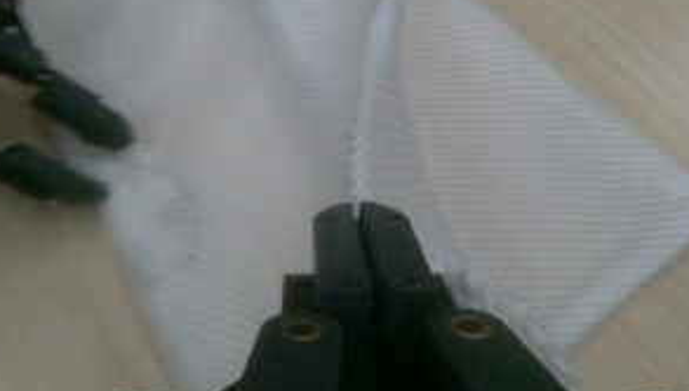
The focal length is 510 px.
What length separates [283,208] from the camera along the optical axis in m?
0.217

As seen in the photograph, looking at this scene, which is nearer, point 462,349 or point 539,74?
point 462,349

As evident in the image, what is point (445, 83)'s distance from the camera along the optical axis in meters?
0.245

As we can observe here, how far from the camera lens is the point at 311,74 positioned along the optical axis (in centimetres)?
24.3

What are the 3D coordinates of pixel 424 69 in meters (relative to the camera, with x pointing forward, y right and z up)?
(0.248, 0.037, 0.060)

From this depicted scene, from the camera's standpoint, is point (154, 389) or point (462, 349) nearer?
point (462, 349)

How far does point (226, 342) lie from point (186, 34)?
154 mm

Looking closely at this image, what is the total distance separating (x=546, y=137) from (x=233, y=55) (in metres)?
0.150

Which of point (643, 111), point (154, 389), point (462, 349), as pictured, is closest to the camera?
point (462, 349)

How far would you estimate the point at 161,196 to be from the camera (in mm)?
217

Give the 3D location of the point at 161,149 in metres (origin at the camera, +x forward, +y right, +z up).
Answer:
(0.227, -0.083, 0.021)

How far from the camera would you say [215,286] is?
0.663 ft

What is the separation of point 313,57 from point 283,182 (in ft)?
0.216

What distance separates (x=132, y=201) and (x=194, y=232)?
0.103 feet

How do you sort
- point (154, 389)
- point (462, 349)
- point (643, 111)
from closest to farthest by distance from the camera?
1. point (462, 349)
2. point (154, 389)
3. point (643, 111)

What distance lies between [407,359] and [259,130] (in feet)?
0.558

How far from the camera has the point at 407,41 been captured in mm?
254

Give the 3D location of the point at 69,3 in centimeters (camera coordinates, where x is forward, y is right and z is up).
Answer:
(25.1, -13.9, 9.7)

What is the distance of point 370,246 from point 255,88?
0.547ft

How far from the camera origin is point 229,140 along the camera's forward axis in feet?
0.755

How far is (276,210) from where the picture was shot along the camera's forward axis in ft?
0.709

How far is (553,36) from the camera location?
0.255 meters
